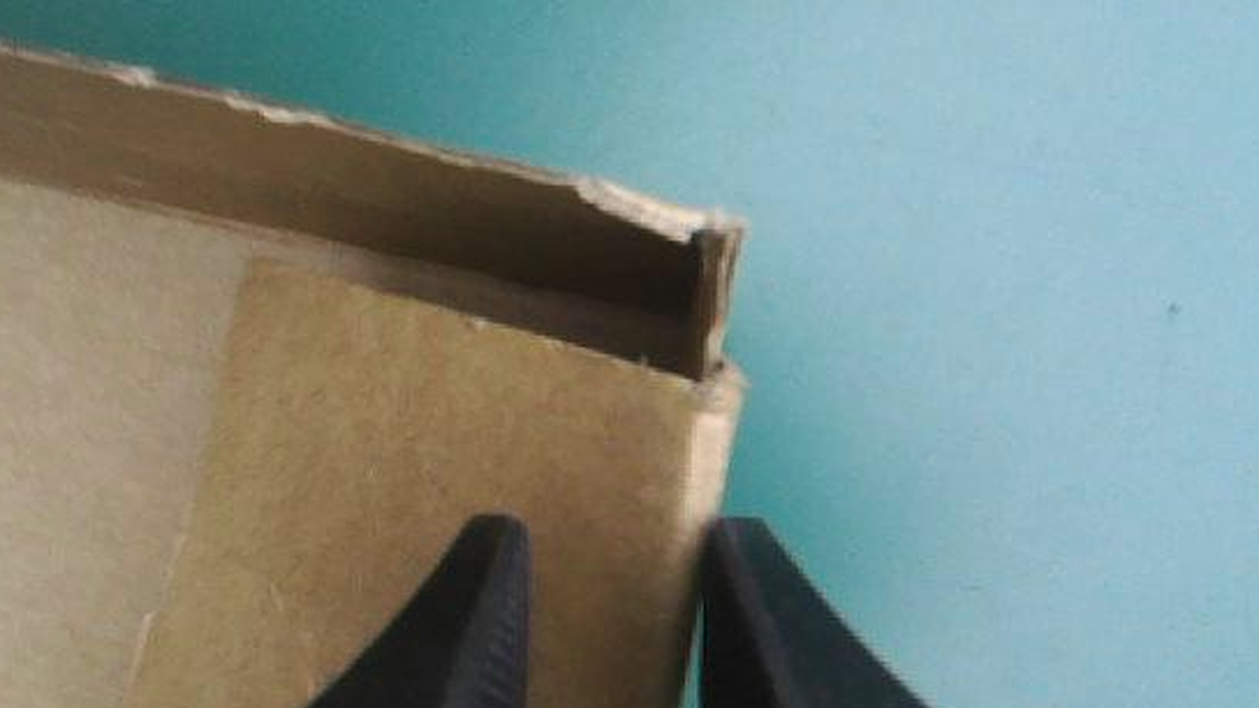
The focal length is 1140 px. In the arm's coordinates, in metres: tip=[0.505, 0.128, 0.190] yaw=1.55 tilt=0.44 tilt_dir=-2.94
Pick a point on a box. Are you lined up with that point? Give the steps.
Box: at (211, 352)
Spot straight below the gripper: (614, 598)
Gap right in the picture ≈ -0.086 m
Gap up in the picture ≈ 0.027 m
Picture right, in the arm's axes = (cos(yaw), sin(yaw)) = (cos(1.55), sin(1.55)) = (0.021, 1.000)
Picture up, in the arm's axes = (-sin(yaw), cos(yaw)) = (-1.000, 0.021)
Move = gap right · picture right + gap up · picture up = -0.086 · (0.021, 1.000) + 0.027 · (-1.000, 0.021) = (-0.029, -0.085) m
Goal = tip + move = (0.505, 0.128) + (-0.029, -0.085) = (0.476, 0.043) m
Length of the move = √((-0.029)² + (-0.085)²) = 0.090 m
Lined up (within 0.02 m)? 0.090 ≥ 0.02, so no
